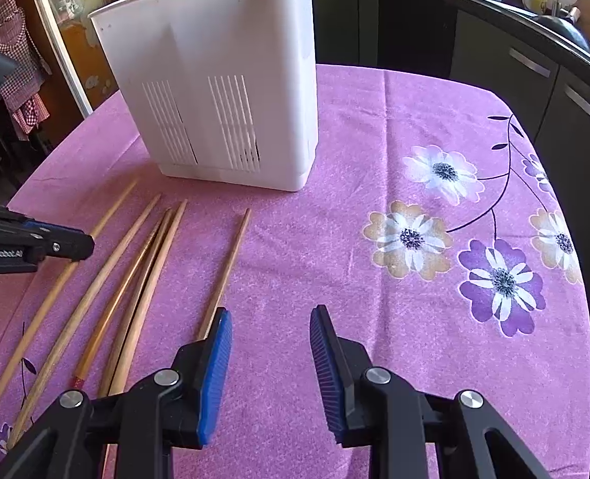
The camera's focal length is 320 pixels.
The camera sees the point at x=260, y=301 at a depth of 7.2 in.
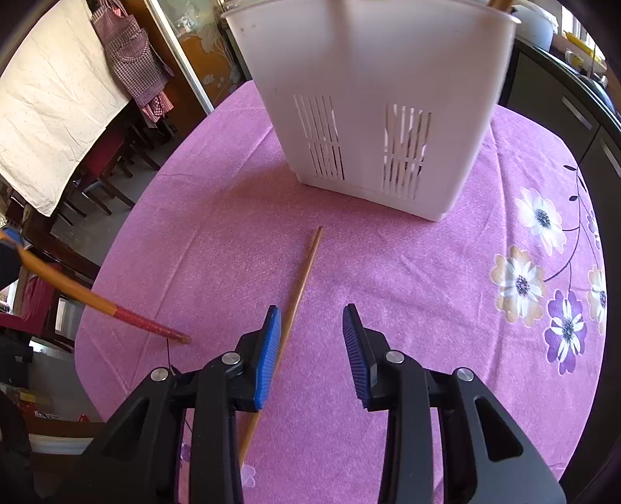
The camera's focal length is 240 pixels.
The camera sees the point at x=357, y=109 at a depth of 4.3 in.
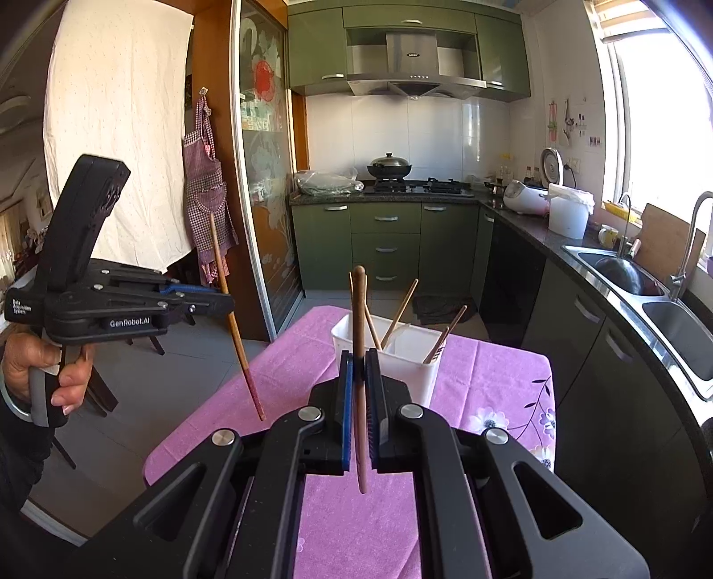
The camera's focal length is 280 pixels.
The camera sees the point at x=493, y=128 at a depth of 70.4 in.
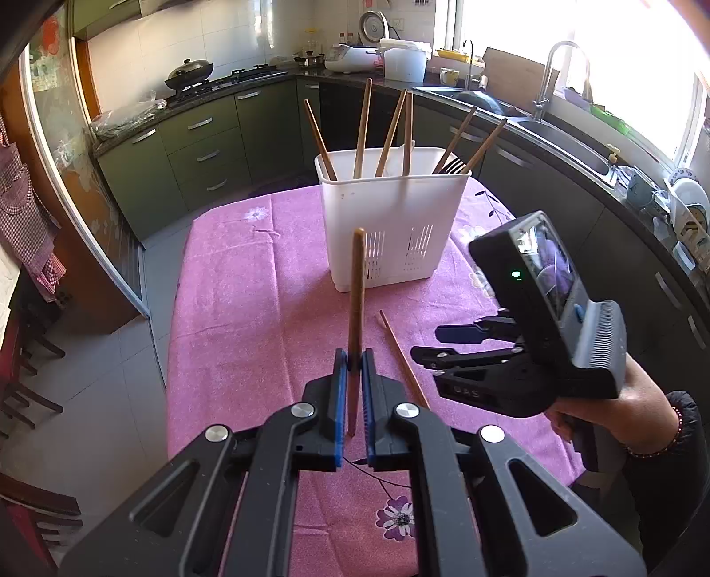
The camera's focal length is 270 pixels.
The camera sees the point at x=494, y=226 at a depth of 16.8 in.
